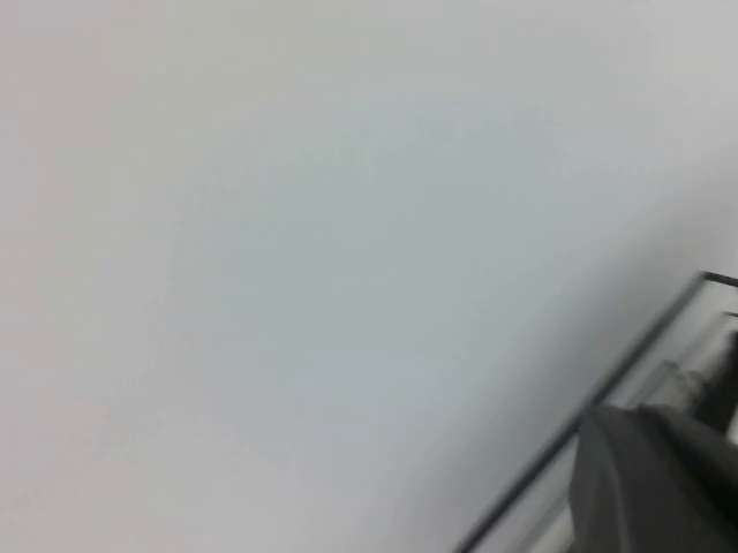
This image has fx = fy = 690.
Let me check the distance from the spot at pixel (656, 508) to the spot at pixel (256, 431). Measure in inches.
17 inches
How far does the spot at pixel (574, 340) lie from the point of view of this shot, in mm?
617 millimeters
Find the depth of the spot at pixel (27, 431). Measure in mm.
400 millimeters
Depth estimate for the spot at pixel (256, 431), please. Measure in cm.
48 centimeters
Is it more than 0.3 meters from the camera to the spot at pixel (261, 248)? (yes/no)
yes
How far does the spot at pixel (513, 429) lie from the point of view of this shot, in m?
0.61 meters
